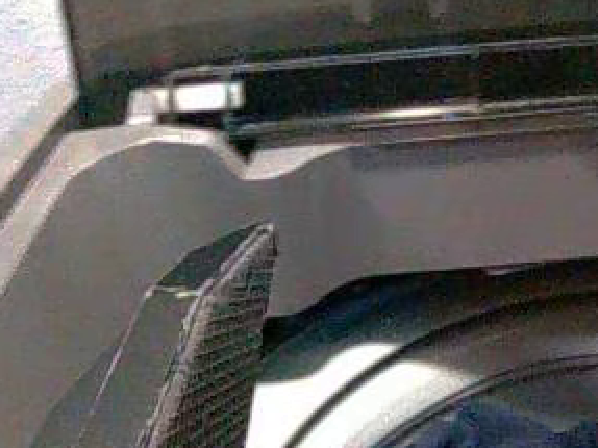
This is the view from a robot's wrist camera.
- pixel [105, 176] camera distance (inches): 12.6
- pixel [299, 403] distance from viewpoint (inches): 16.0
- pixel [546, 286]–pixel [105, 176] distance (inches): 9.6
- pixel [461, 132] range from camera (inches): 13.7
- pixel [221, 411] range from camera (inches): 3.6
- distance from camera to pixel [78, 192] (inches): 12.2
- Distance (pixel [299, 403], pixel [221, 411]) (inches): 12.7
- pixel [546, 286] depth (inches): 17.6
